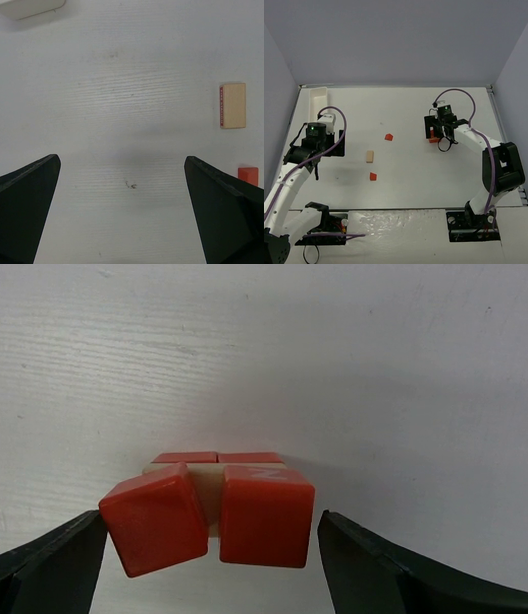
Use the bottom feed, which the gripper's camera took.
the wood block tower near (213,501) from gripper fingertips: 0.4 inches
